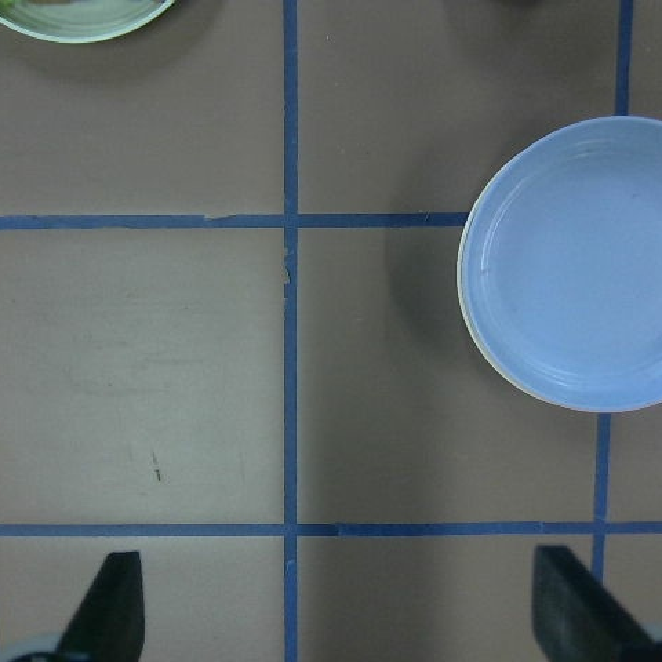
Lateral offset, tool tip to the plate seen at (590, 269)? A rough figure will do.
Approximately 21 centimeters right.
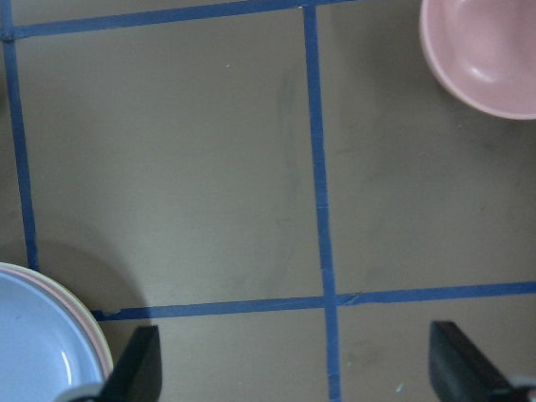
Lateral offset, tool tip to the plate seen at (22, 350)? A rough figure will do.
Approximately 21 centimeters left.
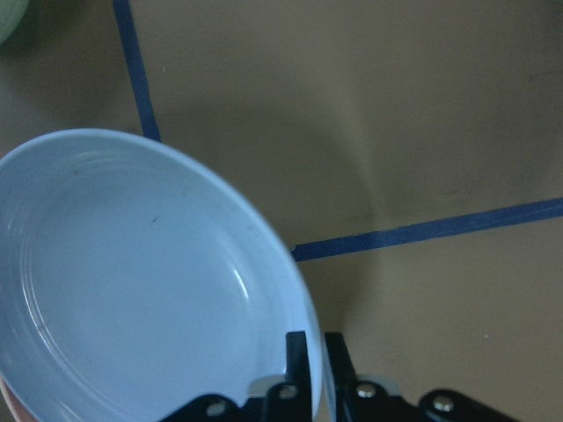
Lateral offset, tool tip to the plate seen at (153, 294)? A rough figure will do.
Approximately 9 centimeters left.
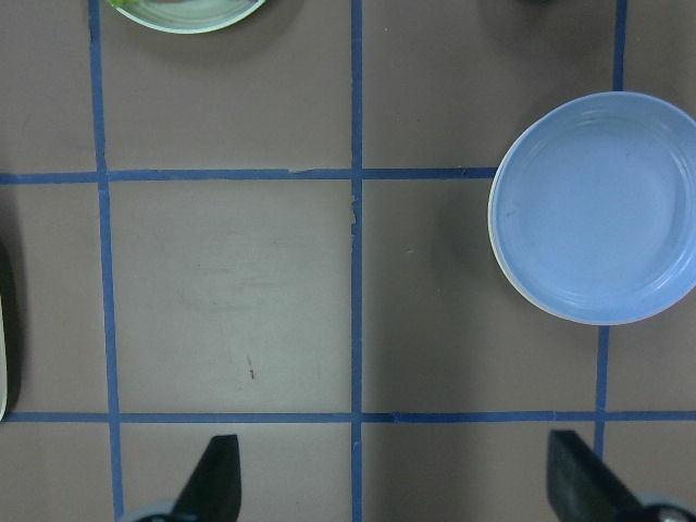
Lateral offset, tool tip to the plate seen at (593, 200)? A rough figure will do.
Approximately 21 centimeters right.
